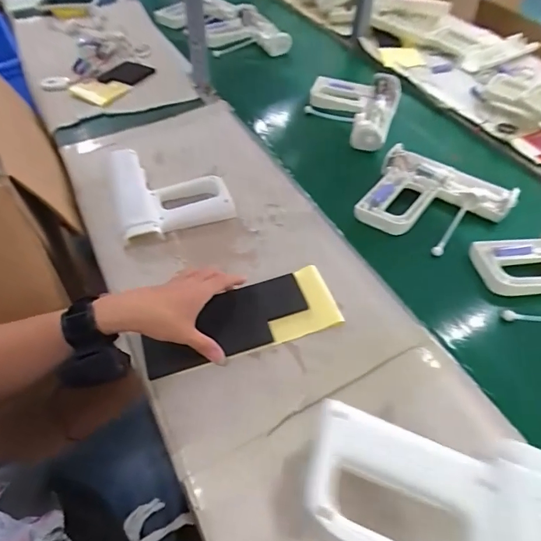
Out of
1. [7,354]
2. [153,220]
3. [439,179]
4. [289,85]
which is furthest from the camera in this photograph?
[289,85]

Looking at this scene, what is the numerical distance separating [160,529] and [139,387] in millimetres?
270

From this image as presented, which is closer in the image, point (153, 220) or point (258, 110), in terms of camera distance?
point (153, 220)

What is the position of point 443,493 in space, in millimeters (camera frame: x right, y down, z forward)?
(115, 148, 274)

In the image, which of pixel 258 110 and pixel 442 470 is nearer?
pixel 442 470

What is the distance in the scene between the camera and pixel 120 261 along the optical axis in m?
0.61

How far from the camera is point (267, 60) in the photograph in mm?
1039

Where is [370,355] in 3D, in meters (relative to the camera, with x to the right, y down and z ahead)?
(0.124, 0.105, 0.509)

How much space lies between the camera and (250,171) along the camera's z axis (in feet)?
2.38

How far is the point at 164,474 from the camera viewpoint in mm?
592

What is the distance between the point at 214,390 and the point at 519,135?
0.76 metres

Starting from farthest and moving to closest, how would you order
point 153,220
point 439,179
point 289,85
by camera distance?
1. point 289,85
2. point 439,179
3. point 153,220

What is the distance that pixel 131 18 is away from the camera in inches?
43.08

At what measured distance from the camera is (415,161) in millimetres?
716

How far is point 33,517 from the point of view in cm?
40.8

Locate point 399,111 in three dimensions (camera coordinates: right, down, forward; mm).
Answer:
(275, -338, 876)

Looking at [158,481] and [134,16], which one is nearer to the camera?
[158,481]

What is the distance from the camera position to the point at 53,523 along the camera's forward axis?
1.331ft

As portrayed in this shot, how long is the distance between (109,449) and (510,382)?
587mm

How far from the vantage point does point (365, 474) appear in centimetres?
30.1

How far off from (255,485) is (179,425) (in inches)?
4.19

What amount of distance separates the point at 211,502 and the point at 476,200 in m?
0.58

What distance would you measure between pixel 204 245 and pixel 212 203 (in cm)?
7.2
